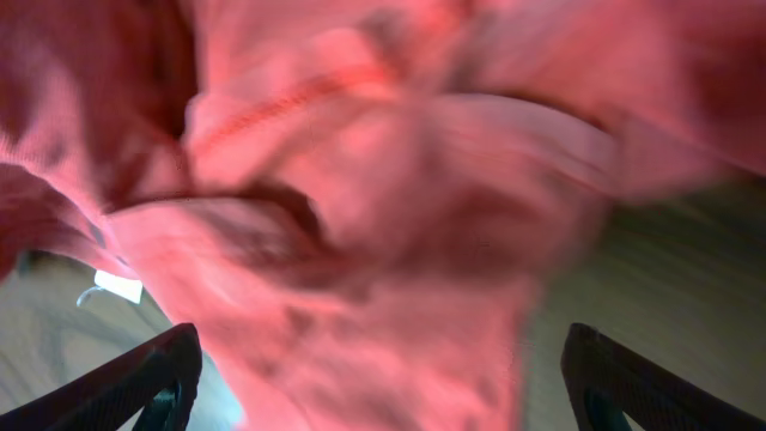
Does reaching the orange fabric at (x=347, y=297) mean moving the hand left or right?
Should be left.
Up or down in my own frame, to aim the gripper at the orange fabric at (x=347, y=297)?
Move the gripper down.
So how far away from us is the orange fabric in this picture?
That's 16.1 centimetres.
